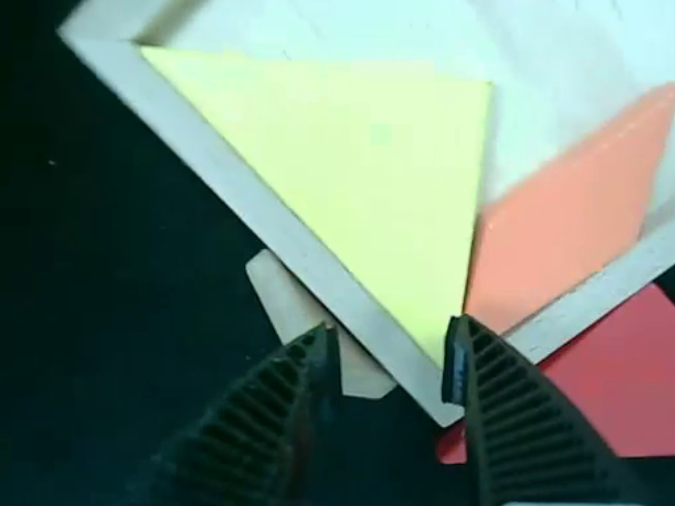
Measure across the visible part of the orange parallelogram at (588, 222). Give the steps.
Physical size ≈ 2.8 cm
Opposite edges: (546, 162), (613, 258)
Size in pixels = √((613 - 546)² + (258 - 162)²) = 117 px
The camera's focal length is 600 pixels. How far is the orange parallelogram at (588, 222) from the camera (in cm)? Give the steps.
Depth = focal length · physical size / size in pixels = 600 · 2.8 / 117 = 14.4 cm
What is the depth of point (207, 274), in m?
0.14
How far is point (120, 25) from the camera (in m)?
0.12
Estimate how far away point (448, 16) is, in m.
0.13
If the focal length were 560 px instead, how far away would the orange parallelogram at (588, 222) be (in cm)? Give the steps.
Depth = focal length · physical size / size in pixels = 560 · 2.8 / 117 = 13.4 cm
